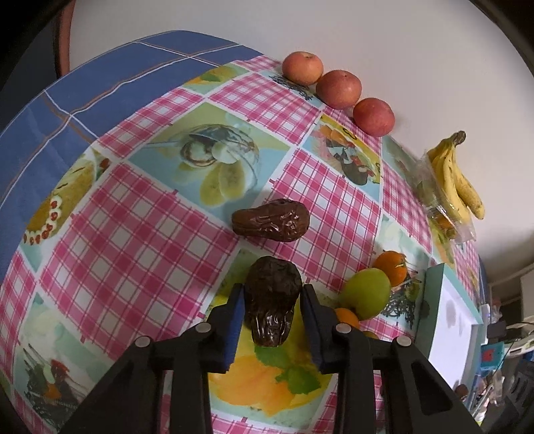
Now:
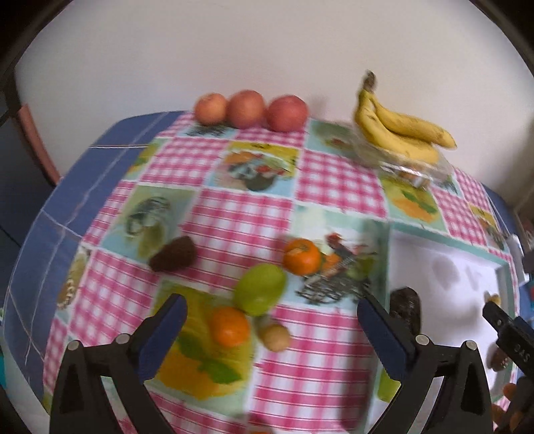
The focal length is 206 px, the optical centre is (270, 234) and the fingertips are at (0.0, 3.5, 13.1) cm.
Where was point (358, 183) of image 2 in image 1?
[417, 214]
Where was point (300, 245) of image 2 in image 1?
[400, 259]
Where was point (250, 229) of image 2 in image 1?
[345, 219]
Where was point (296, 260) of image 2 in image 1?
[395, 273]
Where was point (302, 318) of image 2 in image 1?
[377, 326]
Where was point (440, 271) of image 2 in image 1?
[448, 311]
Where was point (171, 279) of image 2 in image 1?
[254, 251]
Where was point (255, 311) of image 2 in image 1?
[366, 316]
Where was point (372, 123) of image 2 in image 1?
[448, 171]
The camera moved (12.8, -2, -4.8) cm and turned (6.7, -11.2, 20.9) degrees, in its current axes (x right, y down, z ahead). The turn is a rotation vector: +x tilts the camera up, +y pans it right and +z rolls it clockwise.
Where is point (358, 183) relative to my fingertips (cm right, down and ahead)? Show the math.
Same point in image 1: (417, 214)
Lens distortion: too large to triangulate
Estimated depth ≈ 26.4 cm
Right of the camera ≈ 12.4 cm
Down from the camera ≈ -7.3 cm
From the fingertips = (right, down, depth) − fingertips = (12.4, -7.3, 26.4) − (0.0, 3.5, 13.1) = (12.4, -10.8, 13.3) cm
Between the fingers? no
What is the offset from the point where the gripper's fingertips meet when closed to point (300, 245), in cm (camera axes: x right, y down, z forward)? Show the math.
Same point in image 1: (400, 259)
Lens distortion: too large to triangulate
Estimated depth ≈ 18.5 cm
Right of the camera = (x − centre x) × depth ÷ focal length = (300 − 270) × 18.5 ÷ 206 = 2.7 cm
Down from the camera = (y − centre y) × depth ÷ focal length = (245 − 234) × 18.5 ÷ 206 = 1.0 cm
From the fingertips = (right, down, depth) − fingertips = (2.7, 1.0, 18.5) − (0.0, 3.5, 13.1) = (2.7, -2.5, 5.4) cm
Between the fingers? no
